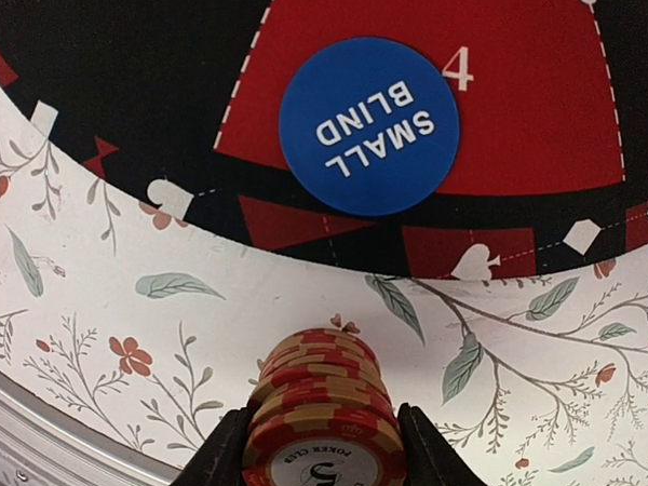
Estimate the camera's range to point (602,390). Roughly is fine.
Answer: 5 inches
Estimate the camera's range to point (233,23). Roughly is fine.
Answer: 3 inches
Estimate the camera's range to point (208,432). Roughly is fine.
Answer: 5 inches
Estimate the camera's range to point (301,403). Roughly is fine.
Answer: 3 inches
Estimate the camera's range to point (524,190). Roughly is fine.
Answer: 4 inches
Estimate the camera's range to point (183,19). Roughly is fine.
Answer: 3 inches
